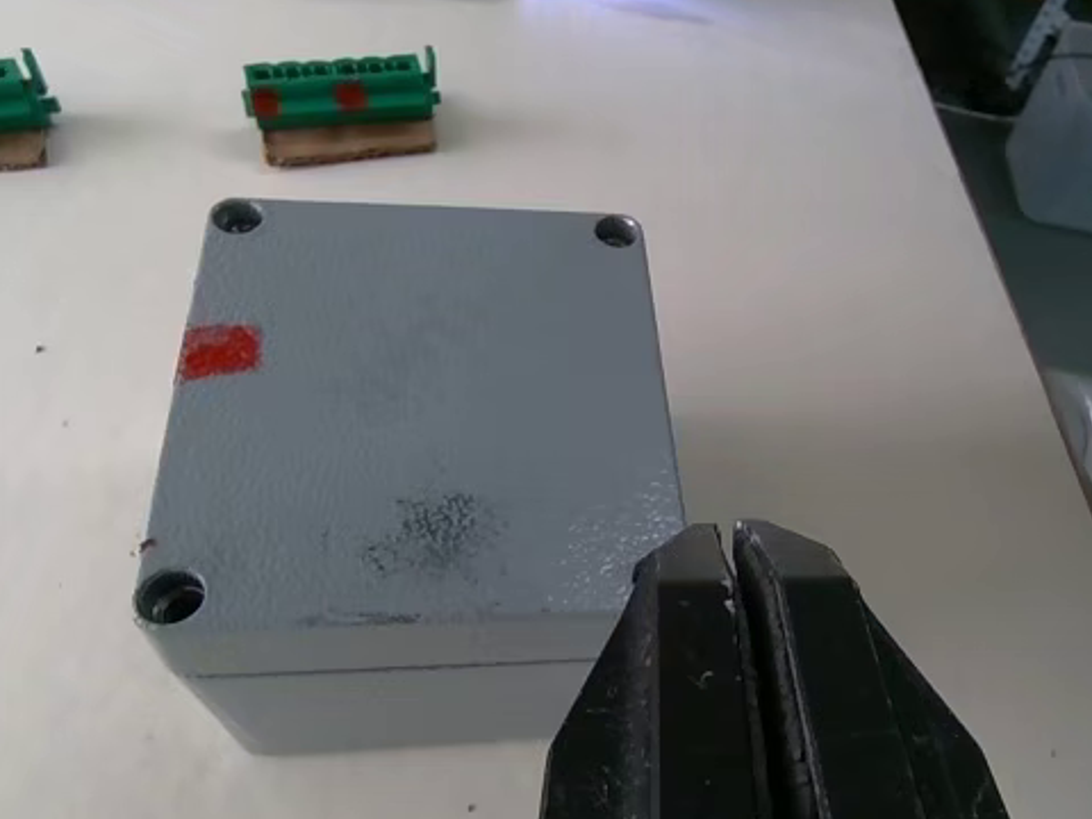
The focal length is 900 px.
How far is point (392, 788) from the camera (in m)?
0.156
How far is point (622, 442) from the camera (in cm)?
13.3
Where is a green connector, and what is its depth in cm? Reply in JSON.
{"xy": [371, 87], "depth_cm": 22.9}
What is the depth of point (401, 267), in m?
0.145
